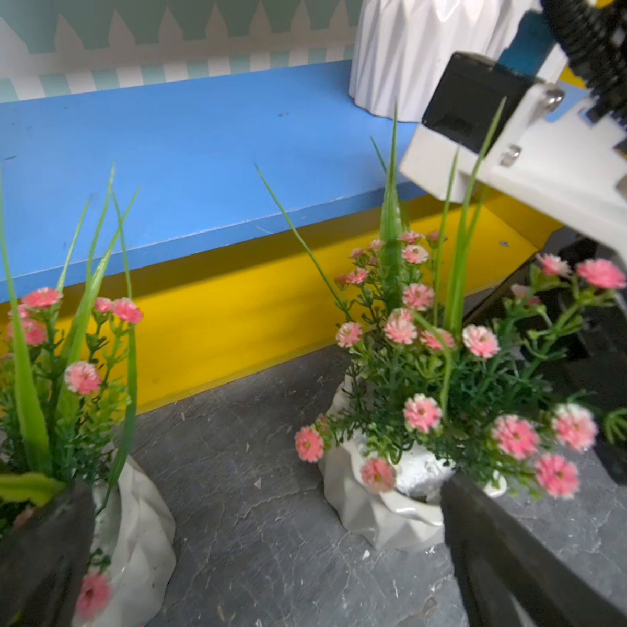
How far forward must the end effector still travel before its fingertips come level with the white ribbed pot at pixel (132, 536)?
Approximately 1.1 in.
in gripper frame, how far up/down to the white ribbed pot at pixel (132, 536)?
You'd move 2.5 in down.
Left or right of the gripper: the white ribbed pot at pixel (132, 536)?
Confirmed: left.
